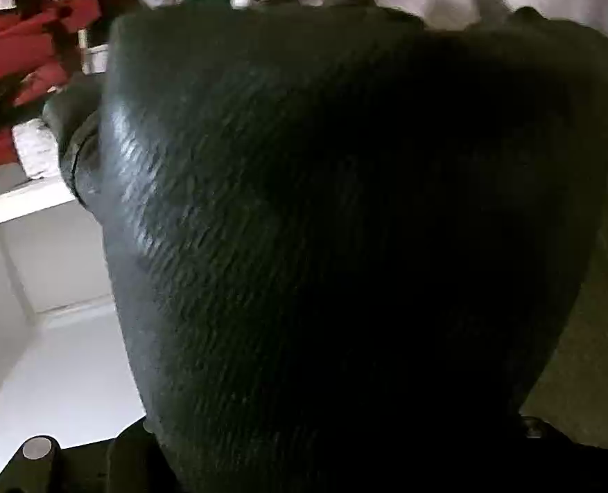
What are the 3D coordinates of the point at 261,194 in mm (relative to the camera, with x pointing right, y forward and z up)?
(-5, 50, 6)

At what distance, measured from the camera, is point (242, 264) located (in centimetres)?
5.3

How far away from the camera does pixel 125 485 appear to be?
0.218 ft

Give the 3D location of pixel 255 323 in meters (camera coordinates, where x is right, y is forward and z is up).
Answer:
(-0.006, 0.055, -0.010)

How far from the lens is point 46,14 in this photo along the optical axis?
1.153m

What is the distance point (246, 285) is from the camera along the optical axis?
54 mm

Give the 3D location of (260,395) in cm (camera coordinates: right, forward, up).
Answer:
(-0.6, 5.8, -2.1)

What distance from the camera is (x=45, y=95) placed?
4.323ft

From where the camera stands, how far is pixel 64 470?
73 mm

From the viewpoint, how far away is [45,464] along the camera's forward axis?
6.9 cm

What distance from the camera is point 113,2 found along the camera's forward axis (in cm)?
126.2

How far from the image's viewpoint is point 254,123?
0.048m
